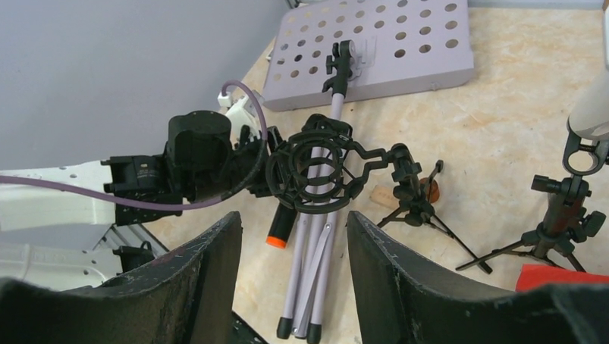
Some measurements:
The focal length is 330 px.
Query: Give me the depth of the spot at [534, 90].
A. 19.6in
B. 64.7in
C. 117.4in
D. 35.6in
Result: A.
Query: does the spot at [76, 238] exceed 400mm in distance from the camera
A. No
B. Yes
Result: B.
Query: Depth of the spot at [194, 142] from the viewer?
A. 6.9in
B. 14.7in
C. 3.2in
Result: B.
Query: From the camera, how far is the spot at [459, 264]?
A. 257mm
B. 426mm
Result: B.
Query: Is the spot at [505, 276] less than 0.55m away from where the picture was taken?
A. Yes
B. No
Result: A.
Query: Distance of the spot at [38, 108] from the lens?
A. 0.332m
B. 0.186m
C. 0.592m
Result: C.
